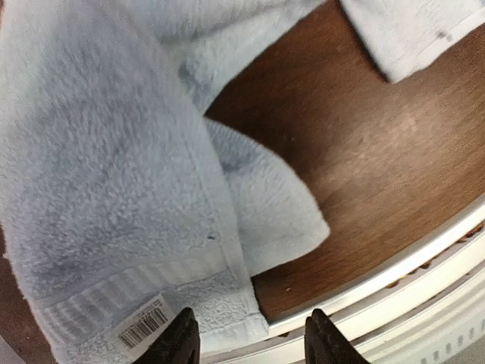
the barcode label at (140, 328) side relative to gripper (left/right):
left
